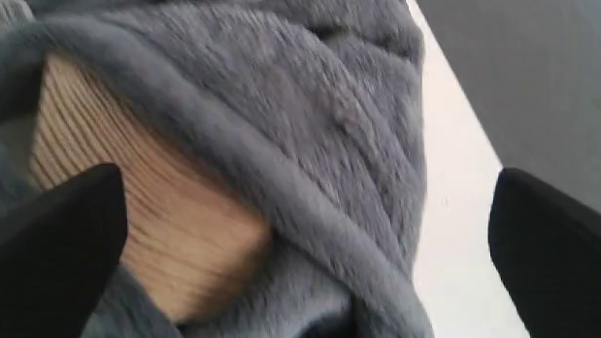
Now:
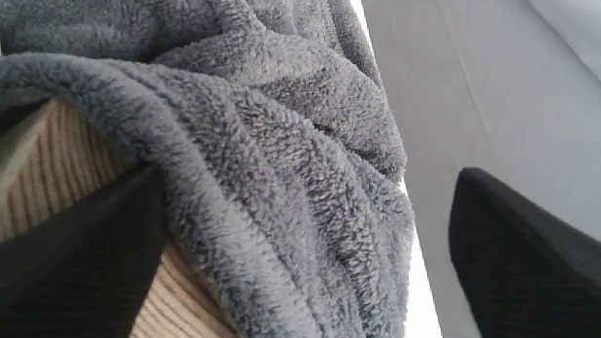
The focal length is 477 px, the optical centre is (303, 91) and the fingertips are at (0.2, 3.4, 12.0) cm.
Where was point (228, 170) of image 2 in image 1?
[200, 74]
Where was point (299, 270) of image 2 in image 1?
[283, 139]
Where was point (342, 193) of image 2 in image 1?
[321, 71]
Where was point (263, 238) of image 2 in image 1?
[243, 121]
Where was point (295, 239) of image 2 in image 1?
[276, 116]
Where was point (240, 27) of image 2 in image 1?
out of view
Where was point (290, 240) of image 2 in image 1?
[271, 118]
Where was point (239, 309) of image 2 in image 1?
[226, 173]
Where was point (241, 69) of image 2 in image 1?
out of view
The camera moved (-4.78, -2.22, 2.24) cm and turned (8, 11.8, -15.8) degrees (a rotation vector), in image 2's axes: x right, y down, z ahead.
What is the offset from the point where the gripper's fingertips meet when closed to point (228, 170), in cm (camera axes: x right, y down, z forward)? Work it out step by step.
Same point in image 1: (200, 74)
Lens distortion: small
Without the rotation = (200, 74) rotated by (-8, -11.8, 15.8) degrees = (92, 98)
Disparity in x = 92 - 228 = -136 px
Pixels from centre = 92 - 303 = -211 px
Depth = (focal length × move right - pixels from centre × move ahead) / disparity = (477 × (-4.78) - (-211) × 2.24) / (-136) = (-2280.06 - (-472.64)) / (-136) = -1807.42 / (-136) = 13.3 cm
Right of the camera = (x - centre x) × depth / focal length = (228 - 303) × 13.3 / 477 = -2.1 cm
Down from the camera = (y - centre y) × depth / focal length = (170 - 91) × 13.3 / 477 = 2.2 cm
Offset = (right, down, depth) - fingertips = (-2.1, 2.2, 13.3) - (0.2, 3.4, 12.0) = (-2.3, -1.2, 1.3) cm
If I closed now, would that point be between the fingertips? no
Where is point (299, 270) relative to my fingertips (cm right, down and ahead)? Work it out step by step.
Same point in image 1: (283, 139)
Lens distortion: small
Without the rotation = (283, 139) rotated by (-8, -11.8, 15.8) degrees = (159, 188)
Disparity in x = 159 - 299 = -140 px
Pixels from centre = 159 - 303 = -144 px
Depth = (focal length × move right - pixels from centre × move ahead) / disparity = (477 × (-4.78) - (-144) × 2.24) / (-140) = (-2280.06 - (-322.56)) / (-140) = -1957.5 / (-140) = 14.0 cm
Right of the camera = (x - centre x) × depth / focal length = (299 - 303) × 14.0 / 477 = -0.1 cm
Down from the camera = (y - centre y) × depth / focal length = (270 - 91) × 14.0 / 477 = 5.3 cm
Offset = (right, down, depth) - fingertips = (-0.1, 5.3, 14.0) - (0.2, 3.4, 12.0) = (-0.3, 1.9, 2.0) cm
If I closed now, would that point be between the fingertips? no
